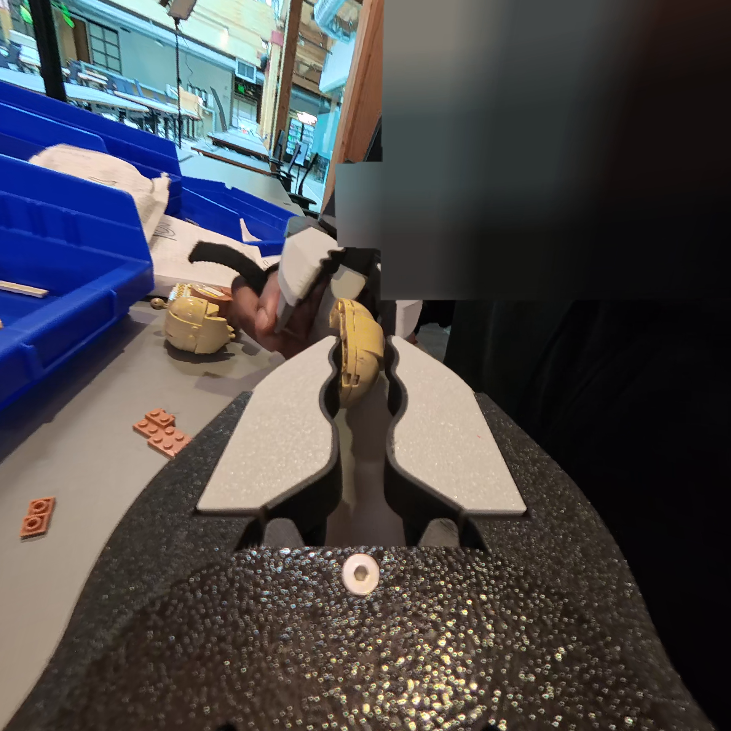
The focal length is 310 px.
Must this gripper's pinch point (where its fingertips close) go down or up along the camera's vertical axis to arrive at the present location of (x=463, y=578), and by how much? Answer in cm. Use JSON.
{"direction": "down", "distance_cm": 4.5}

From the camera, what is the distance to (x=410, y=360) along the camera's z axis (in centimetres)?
10.8

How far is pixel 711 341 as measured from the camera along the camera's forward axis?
16.0cm

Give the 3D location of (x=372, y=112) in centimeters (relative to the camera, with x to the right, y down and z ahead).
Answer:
(3.2, -107.8, 130.6)

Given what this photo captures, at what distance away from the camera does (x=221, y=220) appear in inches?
24.45

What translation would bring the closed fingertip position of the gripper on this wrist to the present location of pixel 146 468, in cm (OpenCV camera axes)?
(-12.3, 6.9, 3.1)

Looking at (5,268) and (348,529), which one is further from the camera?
(5,268)

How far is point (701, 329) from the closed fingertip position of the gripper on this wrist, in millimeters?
182

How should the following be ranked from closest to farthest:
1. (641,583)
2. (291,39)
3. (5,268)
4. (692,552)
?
(692,552) → (641,583) → (5,268) → (291,39)

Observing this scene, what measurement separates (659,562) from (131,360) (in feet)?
1.220

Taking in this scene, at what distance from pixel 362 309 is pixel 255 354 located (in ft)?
0.627

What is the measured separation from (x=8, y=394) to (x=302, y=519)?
0.616 ft

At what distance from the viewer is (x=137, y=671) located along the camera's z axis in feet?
0.130

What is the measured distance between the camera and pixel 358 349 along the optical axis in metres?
0.119

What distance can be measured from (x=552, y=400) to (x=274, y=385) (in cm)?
21.9

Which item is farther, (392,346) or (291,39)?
(291,39)

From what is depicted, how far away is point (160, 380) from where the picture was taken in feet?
0.756

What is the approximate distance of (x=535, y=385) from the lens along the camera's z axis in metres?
0.248

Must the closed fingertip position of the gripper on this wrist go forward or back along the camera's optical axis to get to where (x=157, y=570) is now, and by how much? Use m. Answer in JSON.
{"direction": "back", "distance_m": 0.090}

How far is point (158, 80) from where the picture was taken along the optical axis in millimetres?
4824

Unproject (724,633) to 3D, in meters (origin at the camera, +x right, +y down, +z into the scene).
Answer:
(0.177, 0.132, 0.151)

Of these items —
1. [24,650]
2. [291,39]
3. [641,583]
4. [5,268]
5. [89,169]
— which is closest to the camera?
[24,650]

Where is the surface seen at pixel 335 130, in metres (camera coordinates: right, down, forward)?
(-0.466, -3.621, 4.724)

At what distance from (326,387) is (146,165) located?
2.187ft

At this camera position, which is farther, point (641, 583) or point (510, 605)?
point (641, 583)

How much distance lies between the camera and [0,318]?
0.229m

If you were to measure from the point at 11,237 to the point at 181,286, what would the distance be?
0.417ft
